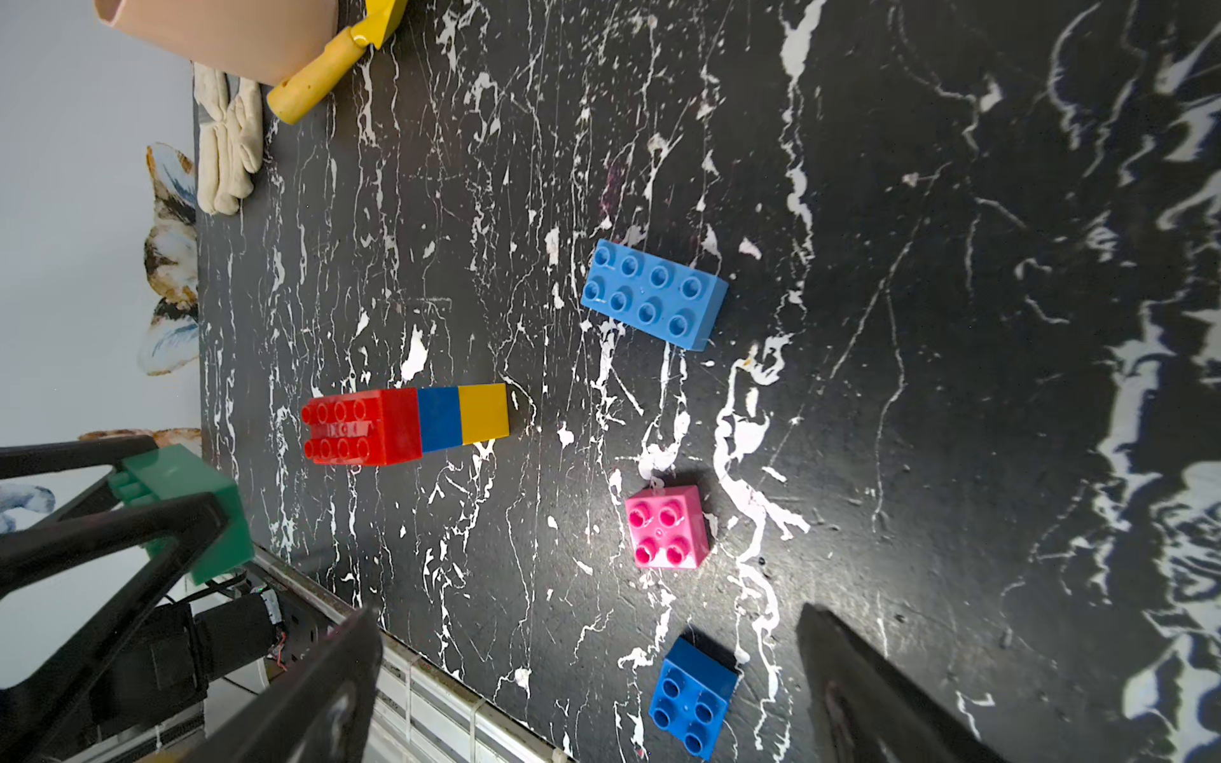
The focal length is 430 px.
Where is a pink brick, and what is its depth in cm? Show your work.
Location: (668, 531)
Endpoints: (631, 534), (704, 523)
Span in the image = √((704 - 631)² + (534 - 523)²) = 74 px
Real span ≈ 3.5 cm
Distance = focal length · real span / span in the image = 430 · 3.5 / 74 = 20.3 cm
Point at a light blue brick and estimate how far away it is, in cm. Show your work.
Location: (650, 292)
Endpoints: (589, 272), (716, 318)
Span in the image = √((716 - 589)² + (318 - 272)²) = 135 px
Real span ≈ 6.6 cm
Distance = focal length · real span / span in the image = 430 · 6.6 / 135 = 21.0 cm
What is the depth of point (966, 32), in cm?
14.9
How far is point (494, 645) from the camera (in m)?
0.289
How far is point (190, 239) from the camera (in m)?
0.612
